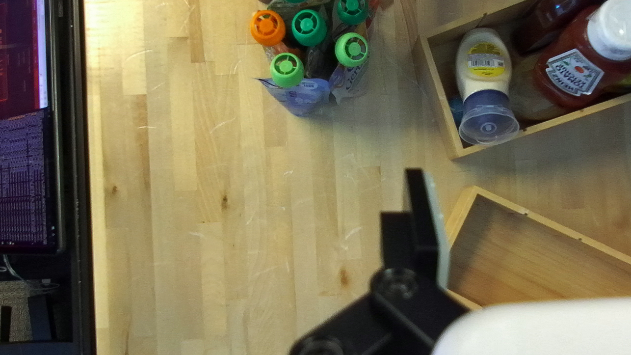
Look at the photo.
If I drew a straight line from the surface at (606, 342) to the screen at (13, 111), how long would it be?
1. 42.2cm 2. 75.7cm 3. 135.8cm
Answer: 2
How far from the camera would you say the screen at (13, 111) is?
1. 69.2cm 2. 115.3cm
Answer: 1
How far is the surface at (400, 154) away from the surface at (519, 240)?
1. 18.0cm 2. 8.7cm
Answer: 1
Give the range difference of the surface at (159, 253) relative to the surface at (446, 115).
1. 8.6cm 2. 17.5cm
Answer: 1
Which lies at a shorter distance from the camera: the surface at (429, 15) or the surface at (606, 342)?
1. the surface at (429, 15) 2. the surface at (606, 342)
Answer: 2
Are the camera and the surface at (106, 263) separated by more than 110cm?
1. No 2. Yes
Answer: 1
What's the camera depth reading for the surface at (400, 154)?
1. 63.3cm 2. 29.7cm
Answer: 1
